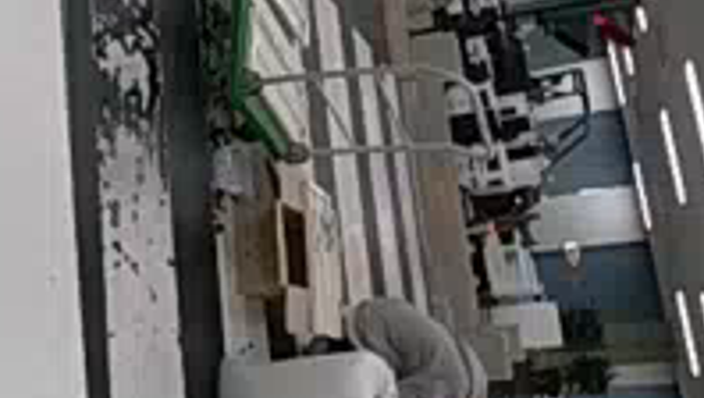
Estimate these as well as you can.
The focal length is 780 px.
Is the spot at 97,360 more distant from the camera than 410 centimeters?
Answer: no
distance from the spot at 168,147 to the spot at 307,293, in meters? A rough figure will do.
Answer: 0.87 meters
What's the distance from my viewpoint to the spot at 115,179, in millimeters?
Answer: 2049 millimeters
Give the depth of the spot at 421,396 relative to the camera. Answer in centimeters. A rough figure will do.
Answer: 300 centimeters
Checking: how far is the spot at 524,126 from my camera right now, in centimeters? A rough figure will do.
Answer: 1031 centimeters
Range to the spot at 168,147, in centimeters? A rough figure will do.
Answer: 241 centimeters
